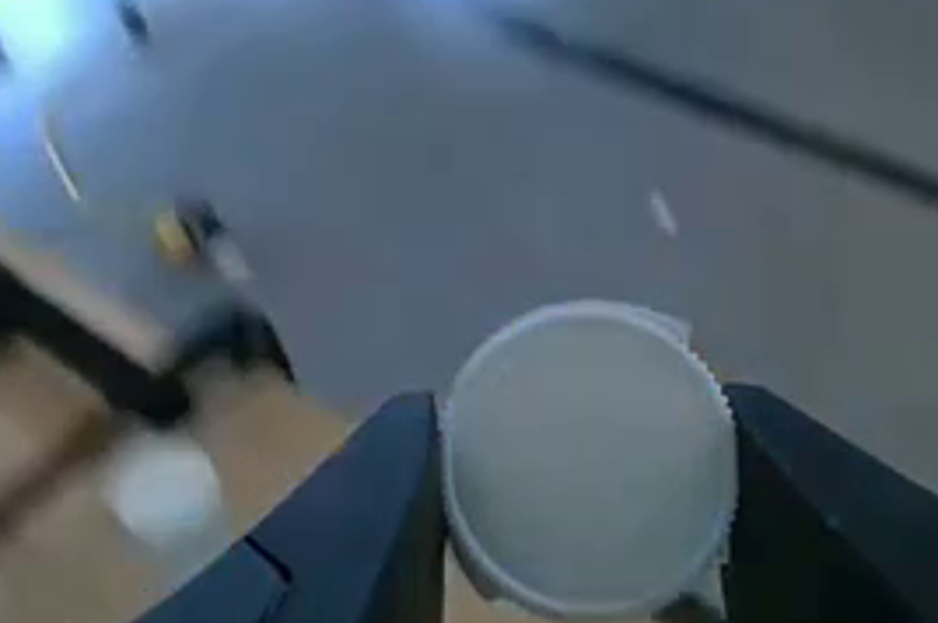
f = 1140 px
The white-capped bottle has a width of 2.4 cm.
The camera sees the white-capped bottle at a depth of 9.0 cm.
